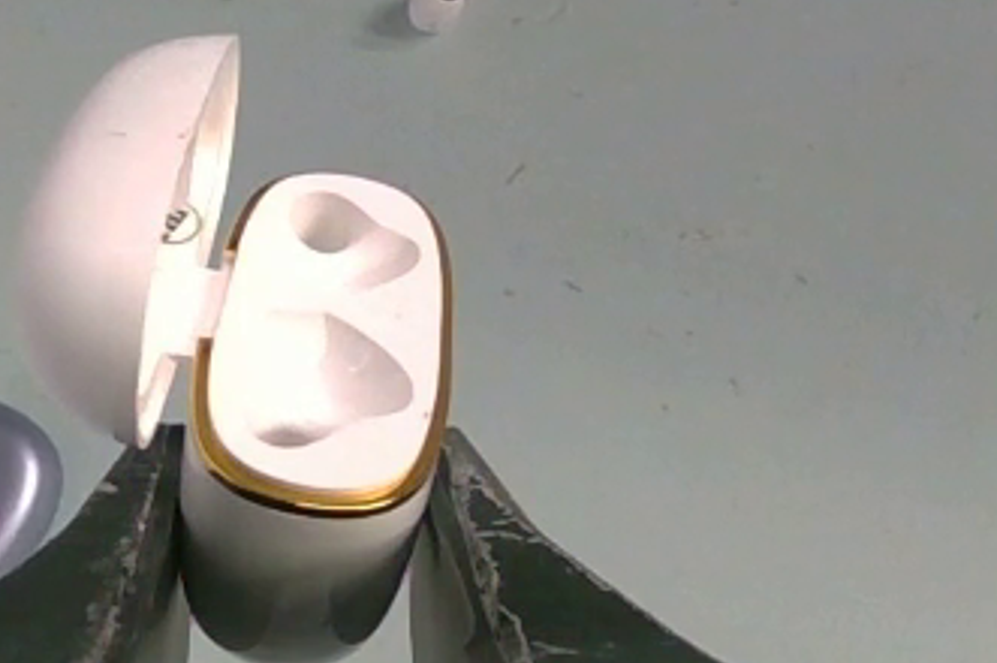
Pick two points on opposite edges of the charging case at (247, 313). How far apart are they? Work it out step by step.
Real size ≈ 5.0 cm
Edges: (100, 83), (406, 560)
Size in the image = √((406 − 100)² + (560 − 83)²) = 567 px
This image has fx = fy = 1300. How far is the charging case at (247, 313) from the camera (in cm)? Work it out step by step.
Depth = focal length × real size ÷ size in the image = 1300 × 5.0 ÷ 567 = 11.5 cm
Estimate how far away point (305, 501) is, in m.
0.106
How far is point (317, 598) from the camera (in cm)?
11.4
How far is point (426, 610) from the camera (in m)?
0.121
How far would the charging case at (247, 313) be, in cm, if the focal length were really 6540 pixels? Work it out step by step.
Depth = focal length × real size ÷ size in the image = 6540 × 5.0 ÷ 567 = 57.7 cm
